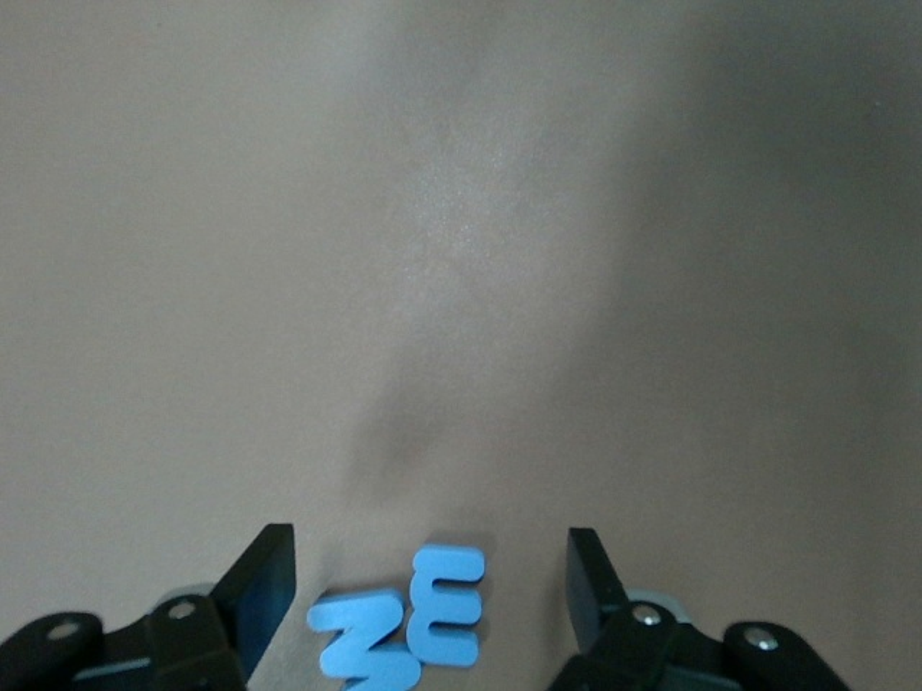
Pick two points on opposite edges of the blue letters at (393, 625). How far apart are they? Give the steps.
True size: about 5.4 cm
Edges: (323, 652), (478, 594)
Size in the image = sqrt((478 - 323)^2 + (652 - 594)^2) = 165 px
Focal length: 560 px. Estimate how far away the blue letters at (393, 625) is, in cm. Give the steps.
Distance from the camera = focal length * true size / size in the image = 560 * 5.4 / 165 = 18.3 cm
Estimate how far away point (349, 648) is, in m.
0.18
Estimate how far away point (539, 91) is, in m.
0.21
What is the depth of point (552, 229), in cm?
20.2
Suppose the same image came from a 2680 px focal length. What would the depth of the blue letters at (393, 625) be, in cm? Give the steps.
Distance from the camera = focal length * true size / size in the image = 2680 * 5.4 / 165 = 87.7 cm
